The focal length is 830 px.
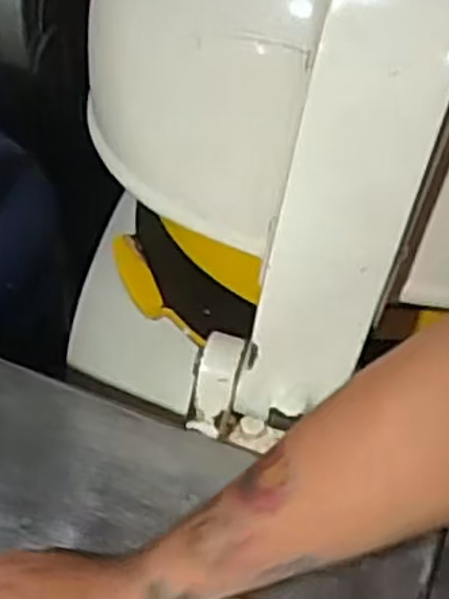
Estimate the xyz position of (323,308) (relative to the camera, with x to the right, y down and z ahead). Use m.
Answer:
(0.063, 0.007, 0.544)

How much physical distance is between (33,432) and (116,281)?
20.5 cm

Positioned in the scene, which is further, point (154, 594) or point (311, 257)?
point (311, 257)

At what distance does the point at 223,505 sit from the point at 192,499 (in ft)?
0.47

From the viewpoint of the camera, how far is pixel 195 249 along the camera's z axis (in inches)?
25.87

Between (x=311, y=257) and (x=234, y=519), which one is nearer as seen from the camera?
(x=234, y=519)

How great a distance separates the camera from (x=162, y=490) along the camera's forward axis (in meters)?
0.58

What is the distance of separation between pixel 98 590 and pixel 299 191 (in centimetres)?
26.6

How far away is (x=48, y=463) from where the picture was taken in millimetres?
583

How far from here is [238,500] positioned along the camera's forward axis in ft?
1.44

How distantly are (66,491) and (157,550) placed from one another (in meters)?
0.13

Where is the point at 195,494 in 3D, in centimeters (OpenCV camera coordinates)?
(-2.1, 14.0, 58.4)

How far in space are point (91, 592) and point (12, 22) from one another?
2.676ft

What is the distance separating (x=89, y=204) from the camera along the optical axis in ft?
3.55

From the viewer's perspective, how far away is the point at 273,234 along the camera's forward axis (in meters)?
0.53

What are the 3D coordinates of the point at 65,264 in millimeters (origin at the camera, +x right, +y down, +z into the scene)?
(-198, -43, 1029)

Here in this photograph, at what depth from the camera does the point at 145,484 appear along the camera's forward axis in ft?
1.92

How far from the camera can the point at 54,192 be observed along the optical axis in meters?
1.04

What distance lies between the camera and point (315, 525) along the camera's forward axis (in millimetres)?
426

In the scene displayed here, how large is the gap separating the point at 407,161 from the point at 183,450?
9.97 inches
